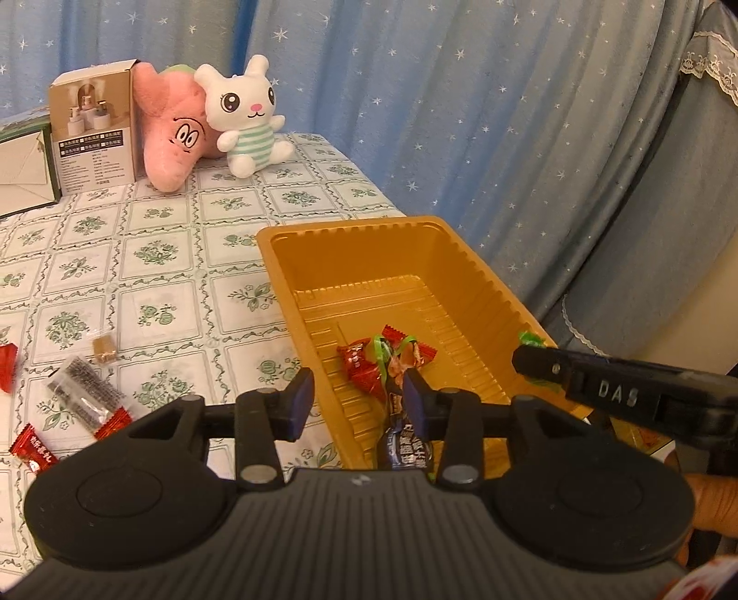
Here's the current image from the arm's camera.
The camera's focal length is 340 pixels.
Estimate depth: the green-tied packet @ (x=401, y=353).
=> 10.2 inches.
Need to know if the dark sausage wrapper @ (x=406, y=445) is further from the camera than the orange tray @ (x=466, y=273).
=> No.
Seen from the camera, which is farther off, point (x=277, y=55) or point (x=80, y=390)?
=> Point (x=277, y=55).
